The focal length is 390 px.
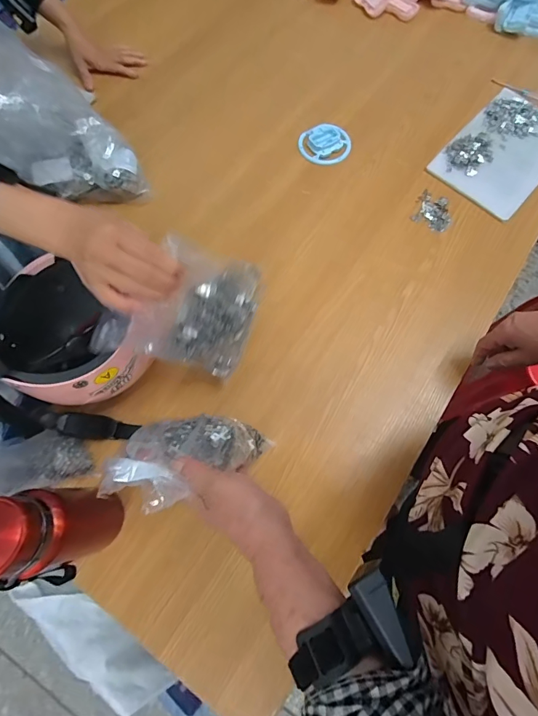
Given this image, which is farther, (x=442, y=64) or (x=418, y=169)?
(x=442, y=64)

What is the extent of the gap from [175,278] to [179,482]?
194mm

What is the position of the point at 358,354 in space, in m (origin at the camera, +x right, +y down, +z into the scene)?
(0.151, -0.008, 0.634)

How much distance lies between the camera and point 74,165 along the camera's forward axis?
708mm

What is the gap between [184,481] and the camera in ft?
1.272

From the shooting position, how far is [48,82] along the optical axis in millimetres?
646

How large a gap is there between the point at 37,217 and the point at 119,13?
0.870 m

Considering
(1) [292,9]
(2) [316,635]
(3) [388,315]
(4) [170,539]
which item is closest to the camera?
(2) [316,635]

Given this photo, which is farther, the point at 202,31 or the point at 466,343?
the point at 202,31

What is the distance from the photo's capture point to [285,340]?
639 millimetres

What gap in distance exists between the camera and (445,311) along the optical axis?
2.149 feet

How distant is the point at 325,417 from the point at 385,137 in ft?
1.940

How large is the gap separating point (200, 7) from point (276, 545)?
1.198m

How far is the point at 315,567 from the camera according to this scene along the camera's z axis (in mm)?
354

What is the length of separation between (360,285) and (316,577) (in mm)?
473

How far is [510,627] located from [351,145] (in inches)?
31.38

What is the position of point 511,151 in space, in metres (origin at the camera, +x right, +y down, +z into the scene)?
(0.502, -0.427, 0.730)

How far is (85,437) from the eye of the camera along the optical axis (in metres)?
0.593

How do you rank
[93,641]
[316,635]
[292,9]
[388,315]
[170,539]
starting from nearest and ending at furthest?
[316,635] → [170,539] → [388,315] → [93,641] → [292,9]

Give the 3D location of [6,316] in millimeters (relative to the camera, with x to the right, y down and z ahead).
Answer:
(-364, -62, 592)

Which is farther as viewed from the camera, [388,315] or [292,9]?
[292,9]

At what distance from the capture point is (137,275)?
372 mm

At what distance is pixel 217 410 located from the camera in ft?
2.046
